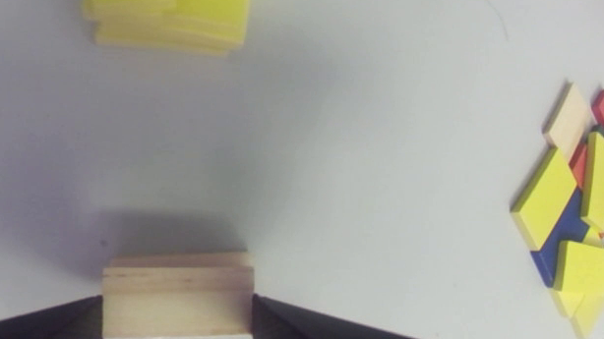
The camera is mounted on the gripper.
How much deeper does the point at x=466, y=7 sit in the image than the point at x=134, y=39? (Unit: cm) A rough figure will do. Just the number.
5
